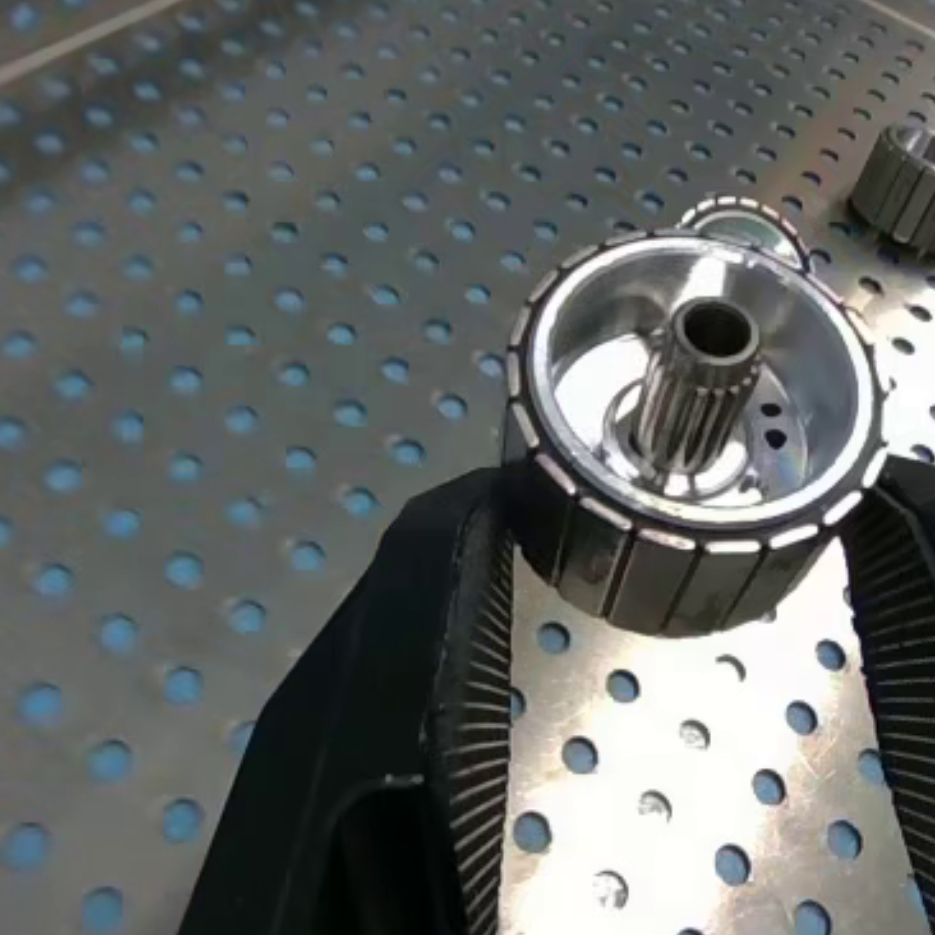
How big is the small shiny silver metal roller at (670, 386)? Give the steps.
Actual size ≈ 4.1 cm
Opposite edges: (617, 238), (755, 617)
Apparent size = √((755 - 617)² + (617 - 238)²) = 403 px
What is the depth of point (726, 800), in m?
0.188
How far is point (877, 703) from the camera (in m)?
0.090
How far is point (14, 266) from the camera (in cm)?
22.6
